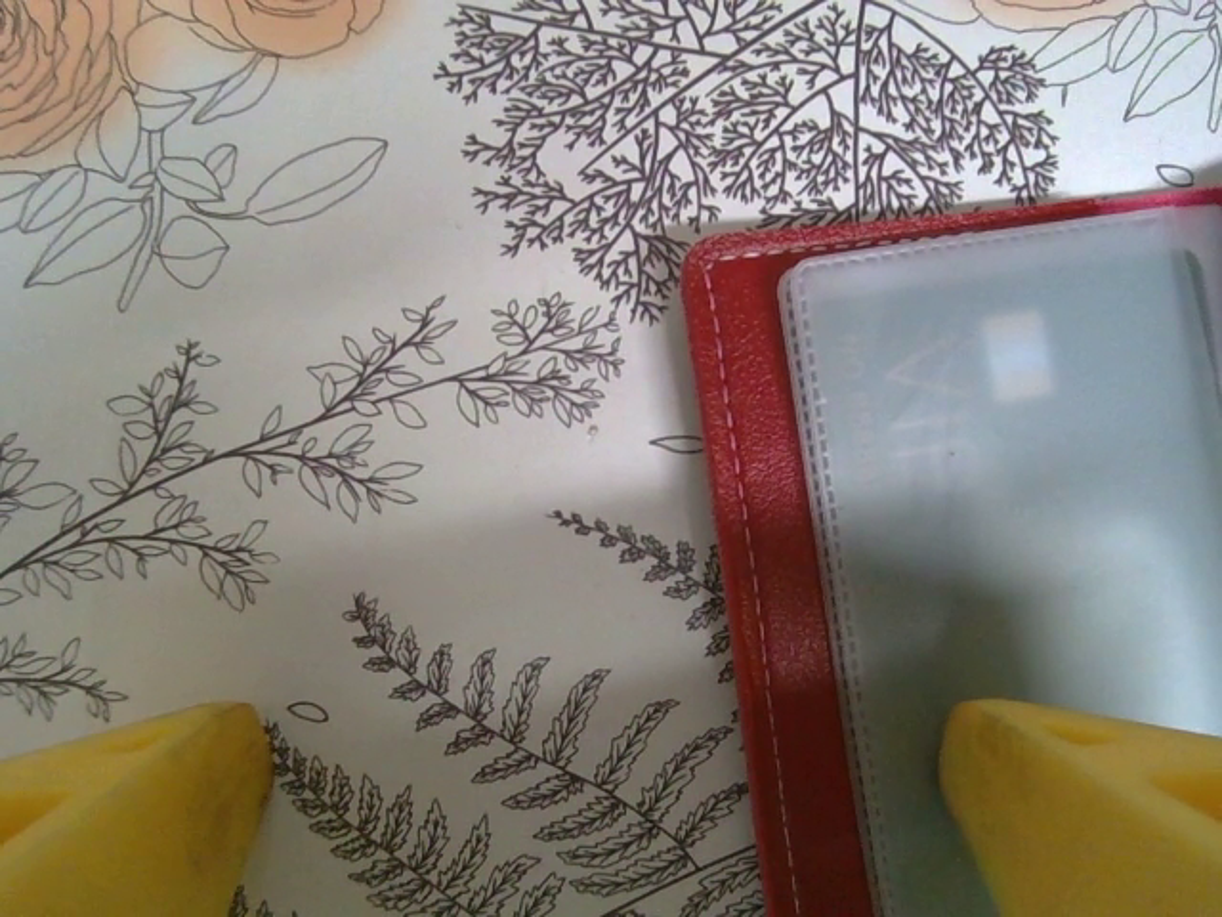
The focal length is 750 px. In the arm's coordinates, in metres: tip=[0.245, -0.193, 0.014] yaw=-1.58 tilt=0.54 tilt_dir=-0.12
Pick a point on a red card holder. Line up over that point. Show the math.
Red card holder: at (808, 830)
Where the gripper would land: (629, 724)
Gap right in the picture ≈ 0.023 m
Gap up in the picture ≈ -0.014 m
Picture right, in the arm's axes = (cos(yaw), sin(yaw)) = (cos(-1.58), sin(-1.58)) = (-0.009, -1.000)
Picture up, in the arm's axes = (-sin(yaw), cos(yaw)) = (1.000, -0.009)
Move = gap right × picture right + gap up × picture up = 0.023 × (-0.009, -1.000) + (-0.014) × (1.000, -0.009) = (-0.014, -0.023) m
Target = tip + move = (0.245, -0.193) + (-0.014, -0.023) = (0.231, -0.216) m
Length of the move = √((-0.014)² + (-0.023)²) = 0.027 m
Already lined up (within 0.02 m)? 0.027 ≥ 0.02, so no
